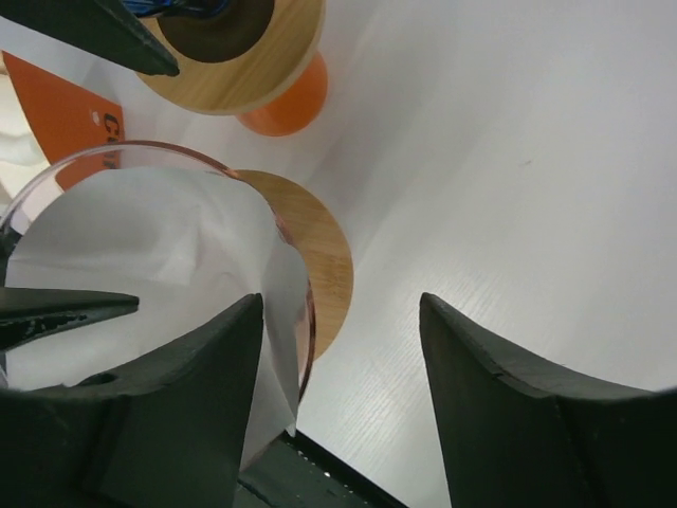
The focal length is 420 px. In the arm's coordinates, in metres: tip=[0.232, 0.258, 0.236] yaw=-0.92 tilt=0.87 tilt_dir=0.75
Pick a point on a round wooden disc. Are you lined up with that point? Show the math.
Round wooden disc: at (238, 85)
Spot straight below the gripper: (372, 270)
Gap right in the image ≈ -0.066 m
Gap up in the image ≈ 0.110 m
Image right, in the arm's axes = (cos(yaw), sin(yaw)) = (cos(-0.92), sin(-0.92)) = (0.606, -0.796)
Image up, in the arm's axes = (-sin(yaw), cos(yaw)) = (0.796, 0.606)
Move = gap right * image right + gap up * image up = -0.066 * (0.606, -0.796) + 0.110 * (0.796, 0.606) = (0.048, 0.119) m
New position = tip + move = (0.232, 0.258) + (0.048, 0.119) = (0.280, 0.377) m
Length of the move = sqrt(0.048^2 + 0.119^2) = 0.128 m
Lined up (within 0.02 m)? 0.128 >= 0.02, so no
